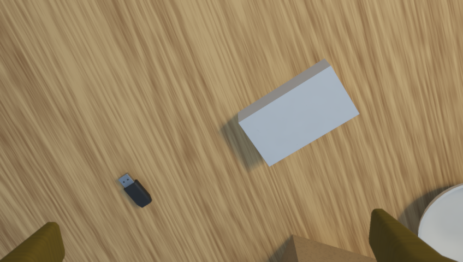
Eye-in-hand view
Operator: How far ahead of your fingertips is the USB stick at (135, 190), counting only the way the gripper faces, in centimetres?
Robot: Approximately 28.9 centimetres.
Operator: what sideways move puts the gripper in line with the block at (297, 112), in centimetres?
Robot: That's 6.9 centimetres to the right.
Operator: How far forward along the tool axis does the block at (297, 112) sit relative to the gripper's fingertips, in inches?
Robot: 10.7 inches along the approach axis.
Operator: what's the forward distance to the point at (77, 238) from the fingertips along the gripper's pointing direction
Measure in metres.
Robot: Estimated 0.296 metres.
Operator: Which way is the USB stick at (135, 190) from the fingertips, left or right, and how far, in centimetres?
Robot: 9.2 centimetres to the left.
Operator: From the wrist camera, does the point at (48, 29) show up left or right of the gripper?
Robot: Easy: left.
